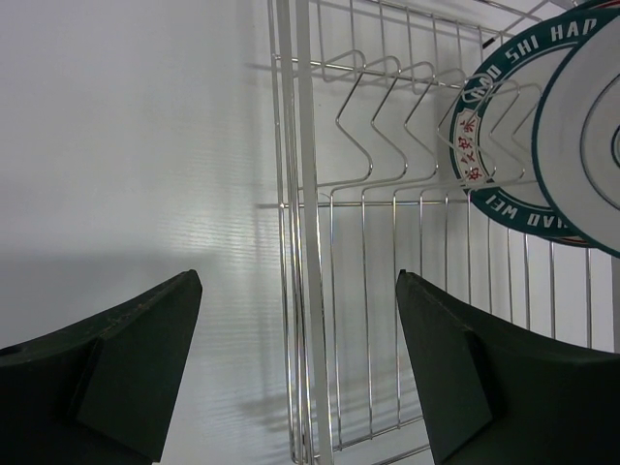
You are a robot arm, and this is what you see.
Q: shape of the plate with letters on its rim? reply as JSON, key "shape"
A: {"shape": "round"}
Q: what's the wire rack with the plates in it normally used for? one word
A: Drying
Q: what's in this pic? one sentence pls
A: Two black gripper fingers are over a pale surface next to a white wire rack holding white plates with green rims.
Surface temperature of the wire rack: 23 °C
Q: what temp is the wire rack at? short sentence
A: The wire rack is at 23 °C.
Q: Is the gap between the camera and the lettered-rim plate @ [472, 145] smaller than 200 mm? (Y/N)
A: N
